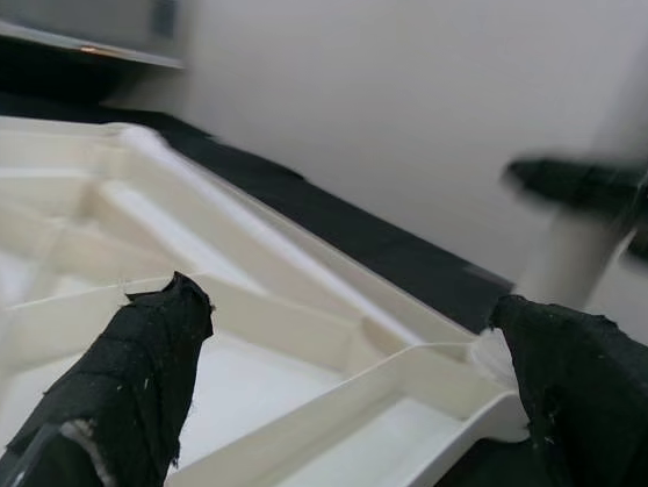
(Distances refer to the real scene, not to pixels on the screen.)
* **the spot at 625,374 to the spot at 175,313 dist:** 72 mm
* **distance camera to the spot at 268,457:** 191 mm
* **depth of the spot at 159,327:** 78 mm
